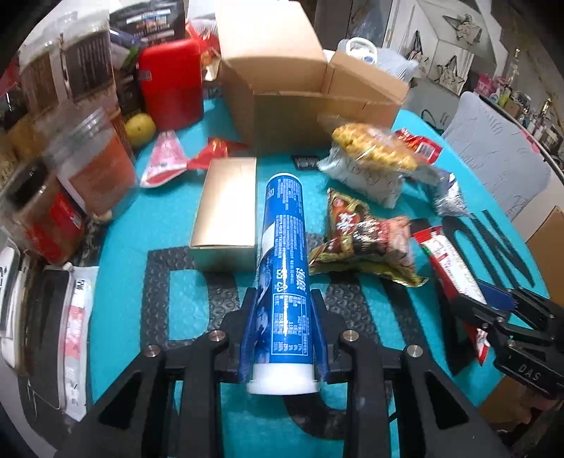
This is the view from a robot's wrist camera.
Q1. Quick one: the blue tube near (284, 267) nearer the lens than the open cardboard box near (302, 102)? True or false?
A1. true

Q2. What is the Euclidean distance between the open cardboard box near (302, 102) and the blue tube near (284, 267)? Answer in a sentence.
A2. A string stretched from the open cardboard box near (302, 102) to the blue tube near (284, 267) would measure 19.4 cm.

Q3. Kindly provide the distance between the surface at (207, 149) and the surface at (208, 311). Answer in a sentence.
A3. The distance from the surface at (207, 149) to the surface at (208, 311) is 17.0 cm.

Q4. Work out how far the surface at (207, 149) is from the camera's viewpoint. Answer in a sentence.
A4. The surface at (207, 149) lies at roughly 21.5 cm from the camera.

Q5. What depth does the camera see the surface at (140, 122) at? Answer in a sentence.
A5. The distance between the lens and the surface at (140, 122) is 24.2 cm.

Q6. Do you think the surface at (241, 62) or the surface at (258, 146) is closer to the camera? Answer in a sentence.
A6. Between the surface at (241, 62) and the surface at (258, 146), the one more in the foreground is the surface at (258, 146).

